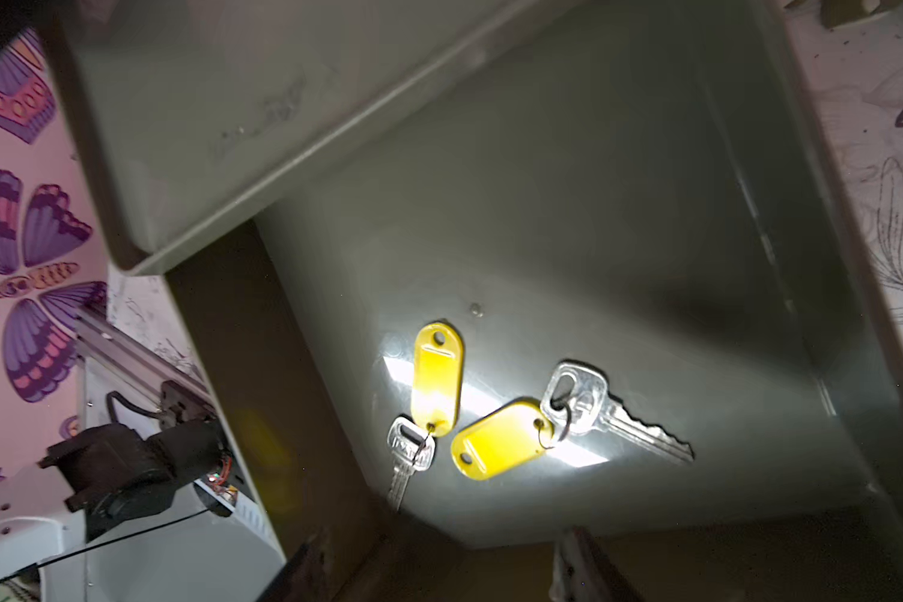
Prompt: Not the length, the width: how wide is the yellow oblong tag at pixel x=501, y=441? (Unit: cm) Round it.
Response: About 2 cm

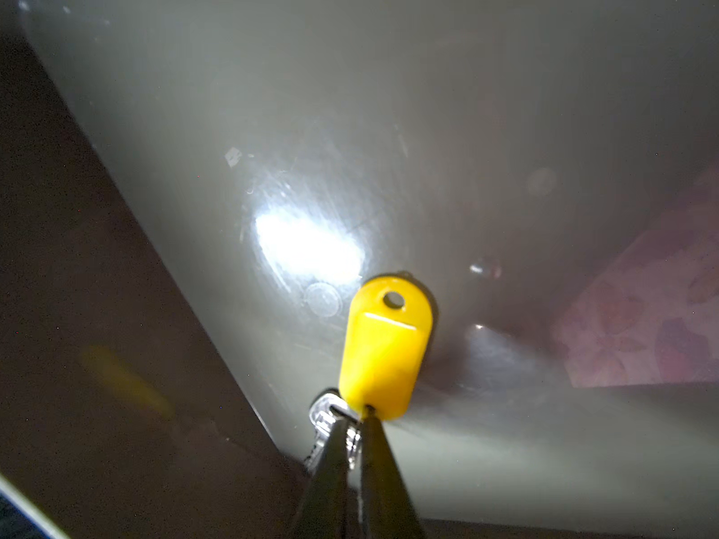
Prompt: Not the length, the width: how wide is the yellow-tagged key? (Unit: cm) Round it.
Response: About 2 cm

